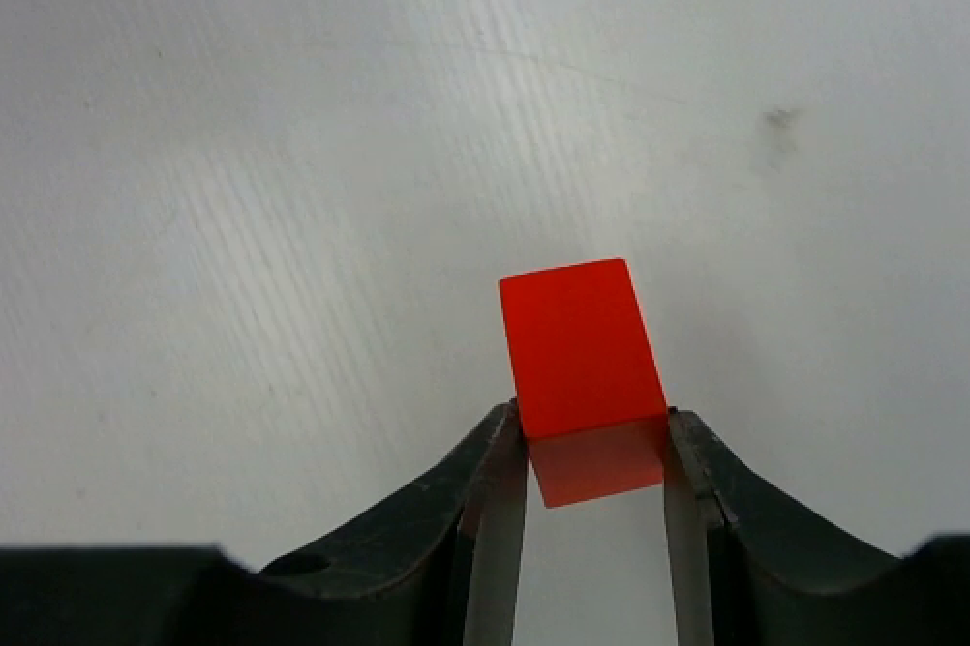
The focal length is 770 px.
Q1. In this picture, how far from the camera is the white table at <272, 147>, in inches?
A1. It's about 8.8 inches away.

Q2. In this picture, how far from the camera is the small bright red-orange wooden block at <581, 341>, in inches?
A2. It's about 5.3 inches away.

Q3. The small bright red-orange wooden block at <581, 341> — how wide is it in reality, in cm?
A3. Roughly 2.4 centimeters.

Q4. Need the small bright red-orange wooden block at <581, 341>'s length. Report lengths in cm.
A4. 4.6 centimeters.

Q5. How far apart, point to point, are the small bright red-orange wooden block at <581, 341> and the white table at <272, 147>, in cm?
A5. My estimate is 13.8 centimeters.

